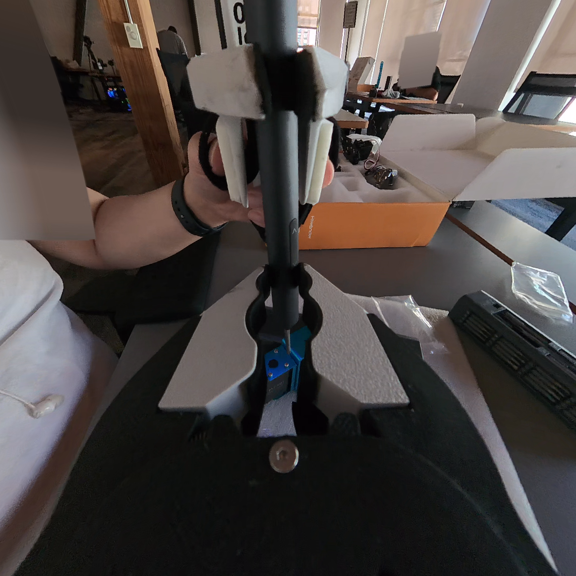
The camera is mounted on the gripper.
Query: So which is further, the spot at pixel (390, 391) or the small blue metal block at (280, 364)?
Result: small blue metal block at (280, 364)
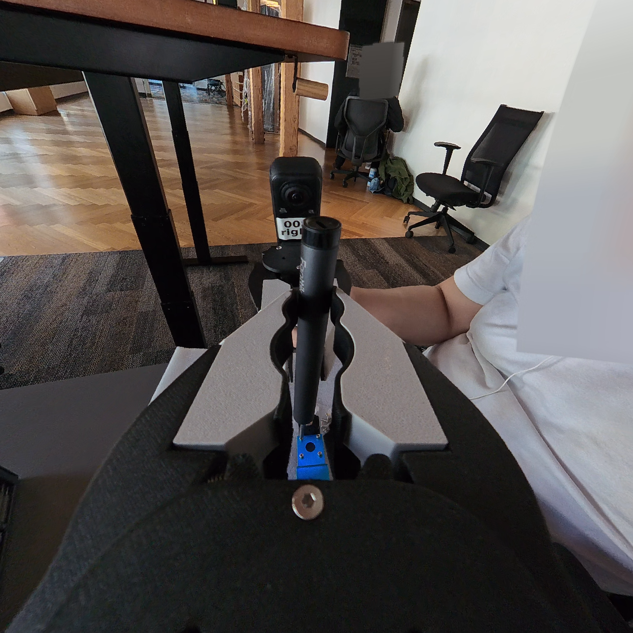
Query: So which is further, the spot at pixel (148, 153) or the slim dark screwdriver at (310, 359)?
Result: spot at pixel (148, 153)
